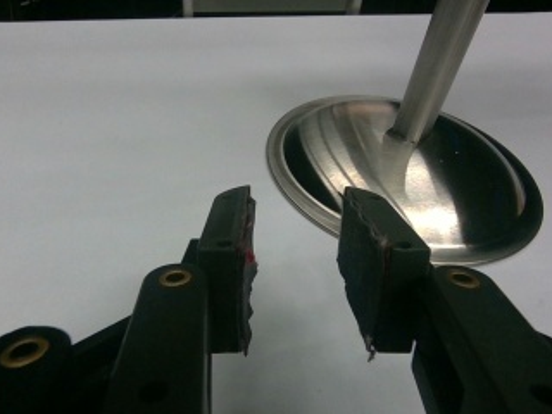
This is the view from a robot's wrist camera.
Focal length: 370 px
(1) Where along the depth axis is the point at (268,195), counting from the camera? Answer in a sentence.
Solution: The camera is separated from the point at (268,195) by 0.180 m.
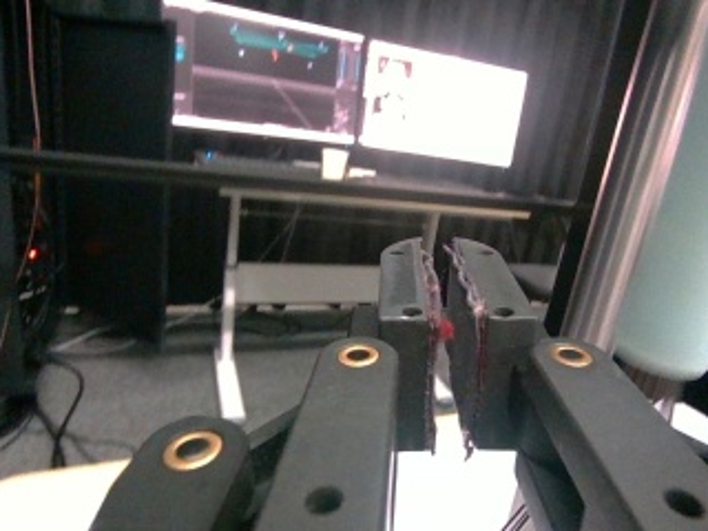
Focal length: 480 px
(2) Where along the depth axis is the point at (552,178), counting from the camera? Answer in a sentence.
Solution: The camera is separated from the point at (552,178) by 2.392 m.
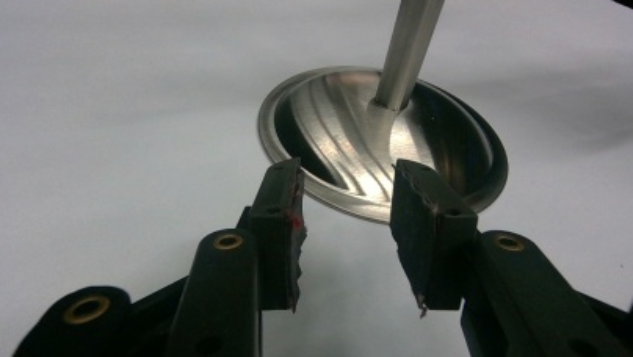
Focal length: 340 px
(3) Where along the depth axis is the point at (83,169), counting from the camera? Answer in a sentence.
Solution: The camera is separated from the point at (83,169) by 0.153 m.
